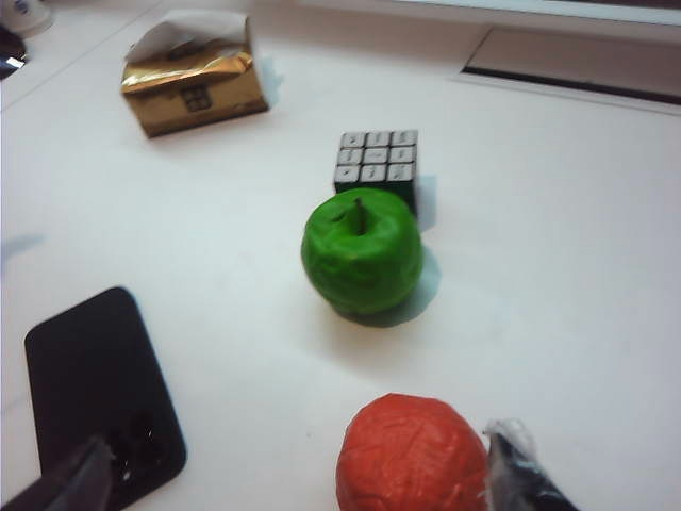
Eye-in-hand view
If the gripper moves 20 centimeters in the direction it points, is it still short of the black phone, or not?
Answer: no
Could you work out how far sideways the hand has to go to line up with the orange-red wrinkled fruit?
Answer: 3.5 centimeters to the right
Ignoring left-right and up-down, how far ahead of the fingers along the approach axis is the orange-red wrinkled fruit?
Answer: roughly 6.7 centimeters
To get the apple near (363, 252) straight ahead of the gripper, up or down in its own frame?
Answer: down
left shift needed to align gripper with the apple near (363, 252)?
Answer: no
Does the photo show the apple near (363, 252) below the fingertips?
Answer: no
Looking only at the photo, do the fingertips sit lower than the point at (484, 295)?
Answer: yes
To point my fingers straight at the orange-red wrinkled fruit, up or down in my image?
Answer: down
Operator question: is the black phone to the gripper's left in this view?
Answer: yes
